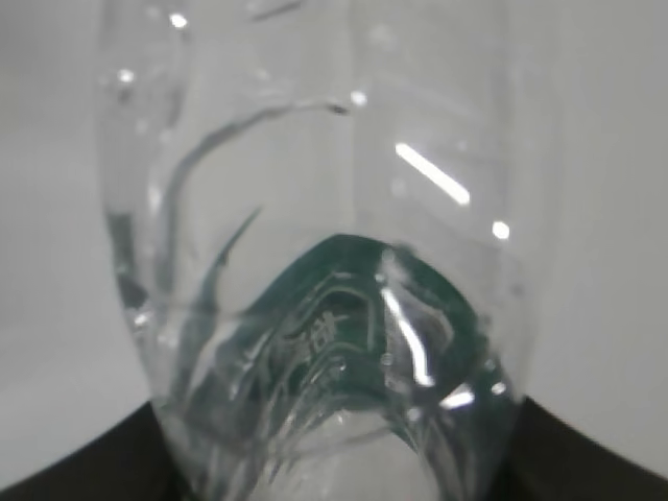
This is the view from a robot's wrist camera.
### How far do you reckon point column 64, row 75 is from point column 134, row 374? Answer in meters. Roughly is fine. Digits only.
0.18

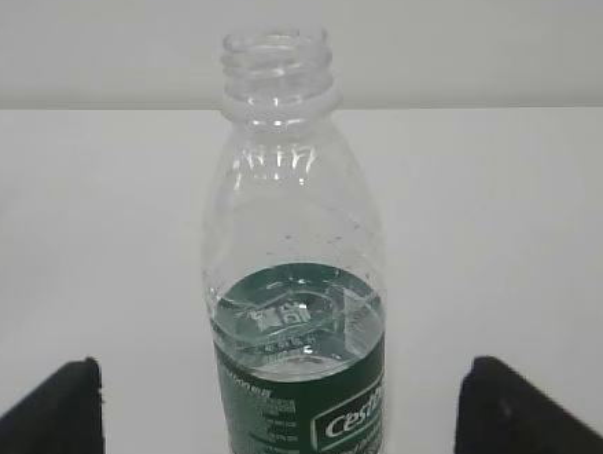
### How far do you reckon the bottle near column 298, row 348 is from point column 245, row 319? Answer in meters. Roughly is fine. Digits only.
0.02

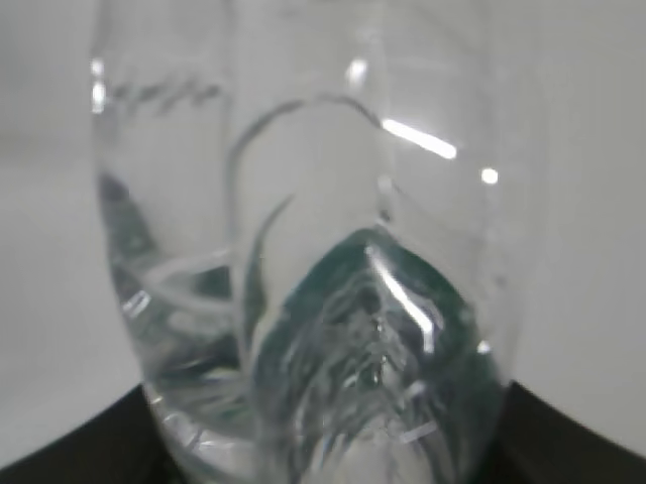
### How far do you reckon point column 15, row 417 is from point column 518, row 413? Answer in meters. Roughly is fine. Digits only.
0.23

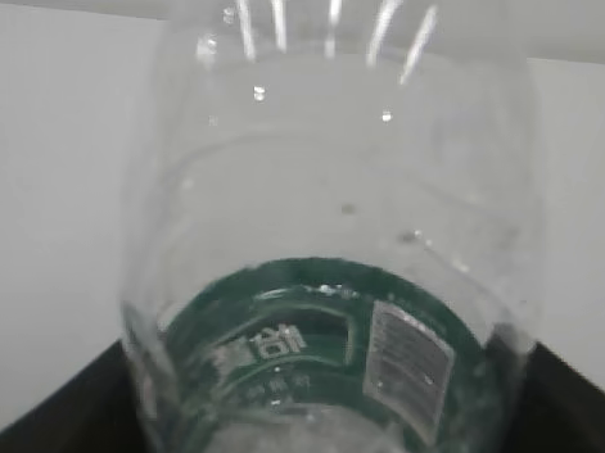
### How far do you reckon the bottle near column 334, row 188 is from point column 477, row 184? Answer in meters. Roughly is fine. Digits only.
0.07

